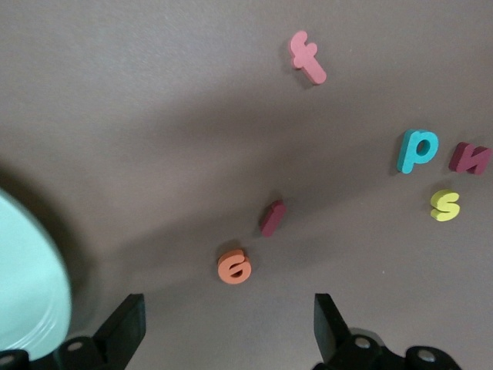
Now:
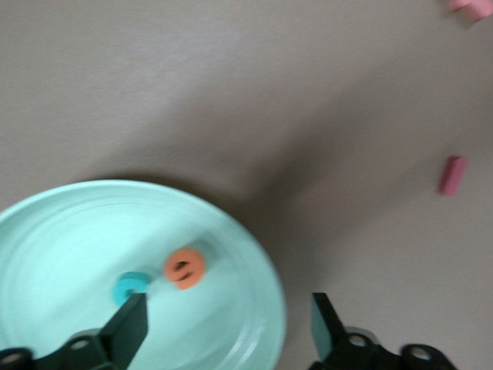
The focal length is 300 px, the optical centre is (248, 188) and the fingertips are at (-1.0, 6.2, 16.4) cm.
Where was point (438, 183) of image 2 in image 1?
[259, 223]
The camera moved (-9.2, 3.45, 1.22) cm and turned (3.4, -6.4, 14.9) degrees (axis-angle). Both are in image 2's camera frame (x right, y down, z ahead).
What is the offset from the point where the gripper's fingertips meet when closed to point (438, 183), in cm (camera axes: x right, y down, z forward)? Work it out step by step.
In image 1: (259, 223)
Lens distortion: small
Corrected for the turn = (259, 223) rotated by (-3.4, 6.4, -14.9) degrees = (304, 233)
Shift in x = 304 − 438 = -134 px
Pixels from centre = 304 − 248 = 56 px
Depth = (focal length × move right − pixels from centre × move ahead) / shift = (300 × (-9.2) − 56 × 1.22) / (-134) = (-2760 − 68.32) / (-134) = -2828.32 / (-134) = 21.1 cm
Right of the camera = (x − centre x) × depth / focal length = (438 − 248) × 21.1 / 300 = 13.4 cm
Down from the camera = (y − centre y) × depth / focal length = (183 − 188) × 21.1 / 300 = -0.4 cm
Offset = (right, down, depth) − fingertips = (13.4, -0.4, 21.1) − (-1.0, 6.2, 16.4) = (14.4, -6.6, 4.7) cm
Between the fingers? no
